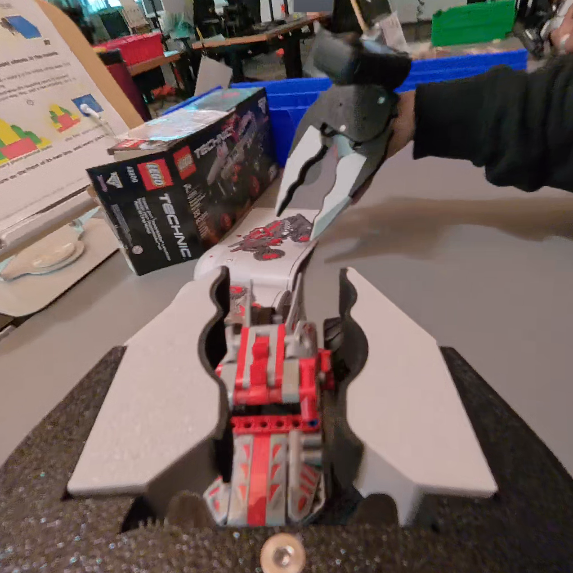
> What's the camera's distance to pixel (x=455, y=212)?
48.1 centimetres
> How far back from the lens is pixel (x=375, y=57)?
30.5 centimetres
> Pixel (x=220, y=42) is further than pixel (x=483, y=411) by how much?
306.5 centimetres
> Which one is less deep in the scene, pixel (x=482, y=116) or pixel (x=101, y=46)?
pixel (x=482, y=116)
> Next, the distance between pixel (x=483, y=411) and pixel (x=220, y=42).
372.1 centimetres
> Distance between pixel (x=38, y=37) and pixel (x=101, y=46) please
185.5 centimetres
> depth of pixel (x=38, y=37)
45.4 centimetres
